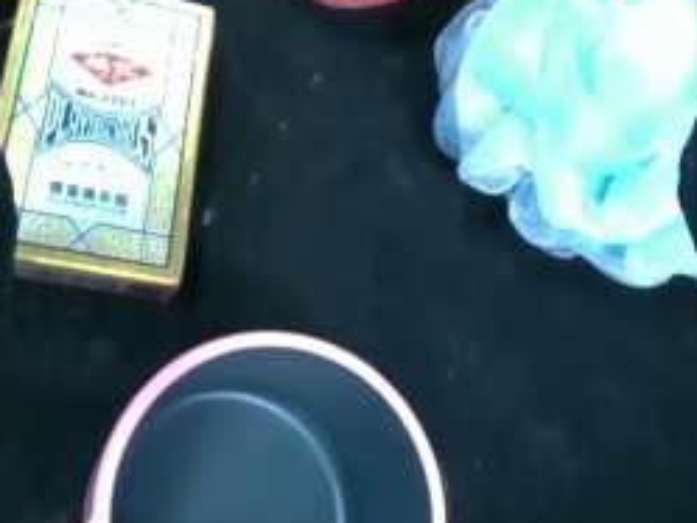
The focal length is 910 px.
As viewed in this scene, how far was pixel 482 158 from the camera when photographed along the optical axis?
29.2 centimetres

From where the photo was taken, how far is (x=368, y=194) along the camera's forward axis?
0.313 meters

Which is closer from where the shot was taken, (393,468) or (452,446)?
(393,468)

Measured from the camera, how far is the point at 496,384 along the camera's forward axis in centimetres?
31.0

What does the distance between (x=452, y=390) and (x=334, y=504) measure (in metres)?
0.056

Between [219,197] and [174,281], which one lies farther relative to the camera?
[219,197]

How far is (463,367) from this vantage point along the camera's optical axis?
0.307m

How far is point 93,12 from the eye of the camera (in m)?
0.271

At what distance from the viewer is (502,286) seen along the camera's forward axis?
0.323 meters

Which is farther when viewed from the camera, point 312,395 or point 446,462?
point 446,462

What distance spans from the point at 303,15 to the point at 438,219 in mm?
88

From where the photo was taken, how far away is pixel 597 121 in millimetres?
271

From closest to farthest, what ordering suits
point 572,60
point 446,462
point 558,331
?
point 572,60 < point 446,462 < point 558,331

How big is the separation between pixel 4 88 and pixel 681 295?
254 mm

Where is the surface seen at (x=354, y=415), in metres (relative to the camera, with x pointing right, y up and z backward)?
(0.001, -0.042, -0.253)

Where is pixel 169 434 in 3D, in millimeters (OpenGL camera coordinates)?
(-52, -50, -262)

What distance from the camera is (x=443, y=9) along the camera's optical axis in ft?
1.147

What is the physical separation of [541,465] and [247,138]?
145 millimetres

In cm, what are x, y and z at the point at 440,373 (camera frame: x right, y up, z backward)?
(3.0, -3.6, -30.3)

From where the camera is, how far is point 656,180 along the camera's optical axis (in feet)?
0.904

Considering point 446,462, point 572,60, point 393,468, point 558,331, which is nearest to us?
point 393,468

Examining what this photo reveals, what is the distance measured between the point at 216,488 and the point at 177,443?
1.7cm

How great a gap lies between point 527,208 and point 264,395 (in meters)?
0.104
